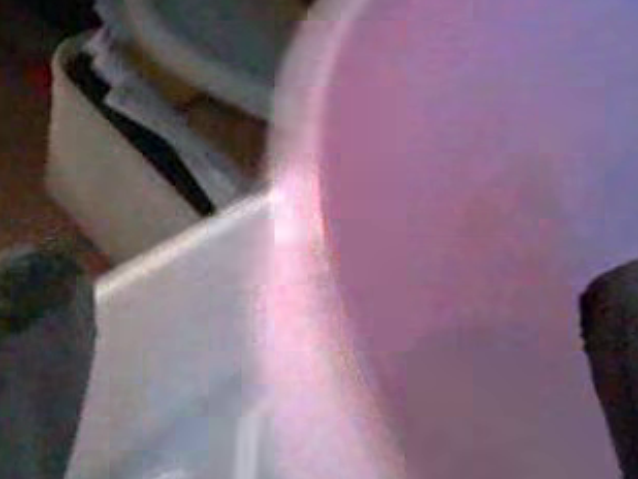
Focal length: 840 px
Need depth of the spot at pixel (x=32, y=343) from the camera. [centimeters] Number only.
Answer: 7.7
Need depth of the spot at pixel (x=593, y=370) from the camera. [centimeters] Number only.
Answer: 10.2
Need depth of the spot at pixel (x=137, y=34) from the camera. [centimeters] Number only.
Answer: 78.1
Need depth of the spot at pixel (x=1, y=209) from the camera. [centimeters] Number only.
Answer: 88.9
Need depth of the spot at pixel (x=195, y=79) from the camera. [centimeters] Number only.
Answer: 76.8
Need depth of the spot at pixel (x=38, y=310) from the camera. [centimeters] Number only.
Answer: 8.0
